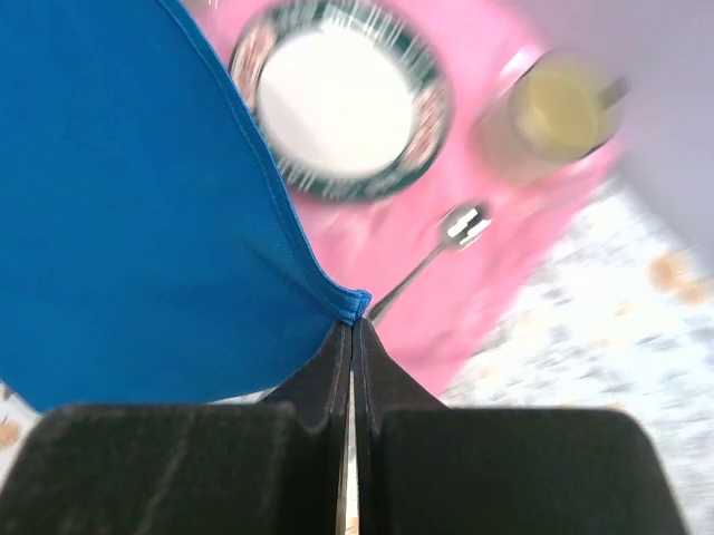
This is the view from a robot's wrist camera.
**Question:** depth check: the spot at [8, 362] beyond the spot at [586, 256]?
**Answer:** Nope.

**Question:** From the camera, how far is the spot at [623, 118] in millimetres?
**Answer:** 428 mm.

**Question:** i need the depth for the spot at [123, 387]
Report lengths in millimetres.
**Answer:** 243 mm.

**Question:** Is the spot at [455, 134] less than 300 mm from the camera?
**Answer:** Nope.

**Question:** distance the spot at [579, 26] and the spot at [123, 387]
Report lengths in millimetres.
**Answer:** 467 mm.

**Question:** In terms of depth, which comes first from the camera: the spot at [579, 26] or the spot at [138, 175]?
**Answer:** The spot at [138, 175].

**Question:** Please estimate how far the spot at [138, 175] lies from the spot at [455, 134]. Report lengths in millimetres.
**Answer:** 308 mm.

